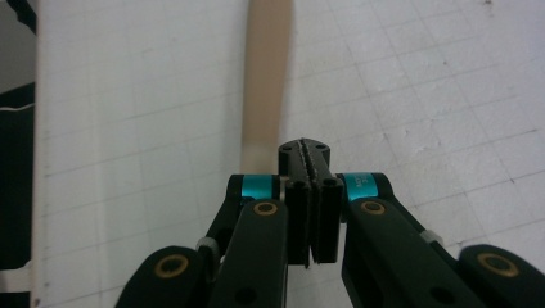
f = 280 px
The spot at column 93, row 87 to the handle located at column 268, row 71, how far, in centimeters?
9.6 centimeters

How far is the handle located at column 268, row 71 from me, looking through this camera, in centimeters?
14.9 centimeters

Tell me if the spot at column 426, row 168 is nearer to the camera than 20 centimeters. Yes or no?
Yes

